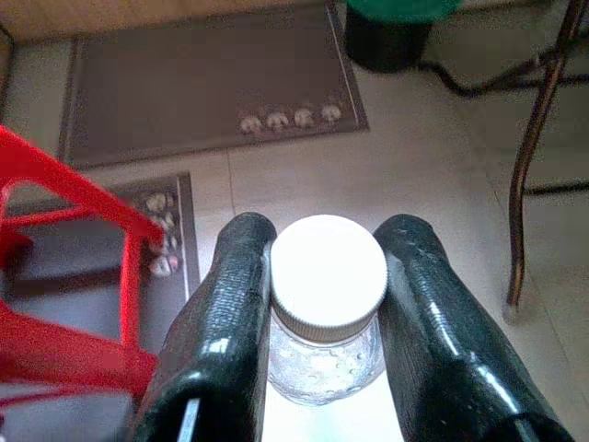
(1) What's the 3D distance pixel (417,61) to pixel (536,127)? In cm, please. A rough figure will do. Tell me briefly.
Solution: Just about 46 centimeters.
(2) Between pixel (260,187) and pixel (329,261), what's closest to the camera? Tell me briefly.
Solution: pixel (329,261)
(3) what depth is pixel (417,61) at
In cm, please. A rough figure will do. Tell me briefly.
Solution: About 98 centimeters from the camera.
